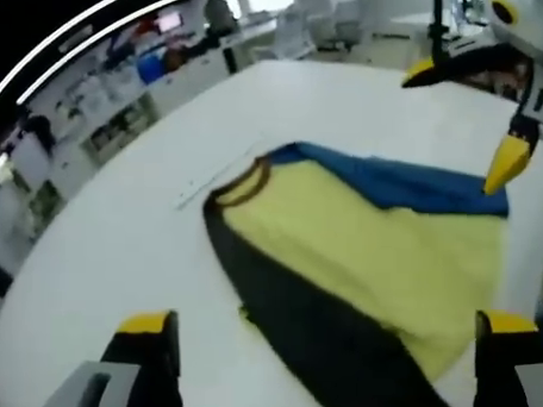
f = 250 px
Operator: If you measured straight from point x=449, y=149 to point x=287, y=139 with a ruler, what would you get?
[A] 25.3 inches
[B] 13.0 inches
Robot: [B] 13.0 inches
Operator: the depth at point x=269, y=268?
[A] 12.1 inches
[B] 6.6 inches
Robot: [A] 12.1 inches
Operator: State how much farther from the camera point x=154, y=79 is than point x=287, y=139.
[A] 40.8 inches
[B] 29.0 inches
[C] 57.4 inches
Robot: [C] 57.4 inches
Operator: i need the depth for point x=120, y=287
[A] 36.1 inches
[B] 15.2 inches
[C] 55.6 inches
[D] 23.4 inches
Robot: [B] 15.2 inches
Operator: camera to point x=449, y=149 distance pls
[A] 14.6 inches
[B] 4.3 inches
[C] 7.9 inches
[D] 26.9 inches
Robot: [A] 14.6 inches
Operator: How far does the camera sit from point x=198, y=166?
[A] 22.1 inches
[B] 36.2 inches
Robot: [A] 22.1 inches
